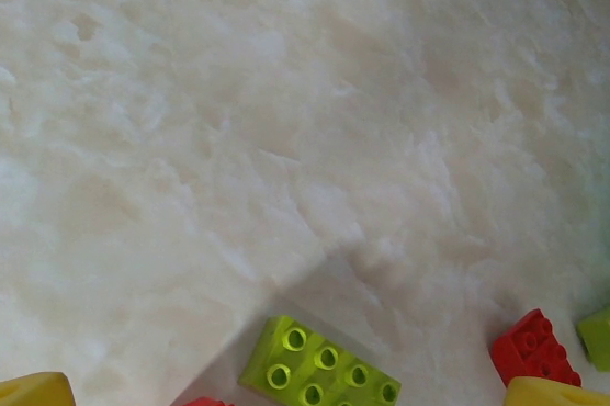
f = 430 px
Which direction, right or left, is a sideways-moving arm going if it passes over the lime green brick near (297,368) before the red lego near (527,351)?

right

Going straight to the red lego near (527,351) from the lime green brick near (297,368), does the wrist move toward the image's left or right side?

right

